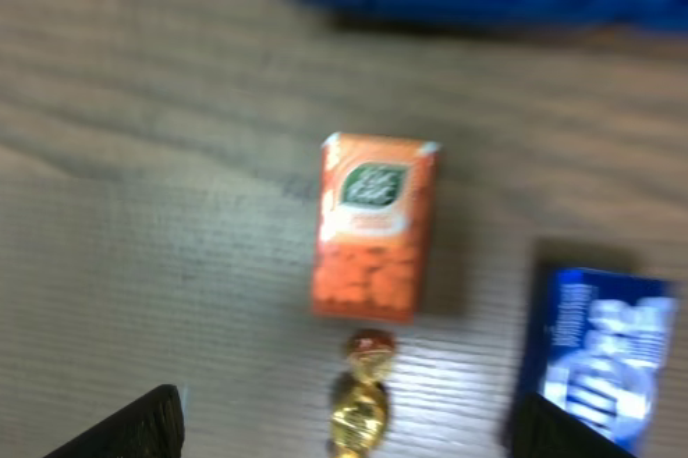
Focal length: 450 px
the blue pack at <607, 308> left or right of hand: right
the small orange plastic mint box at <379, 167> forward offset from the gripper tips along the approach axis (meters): 0.082
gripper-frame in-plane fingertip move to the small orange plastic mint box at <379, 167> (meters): right 0.009, up 0.031
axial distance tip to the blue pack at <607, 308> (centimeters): 6.5
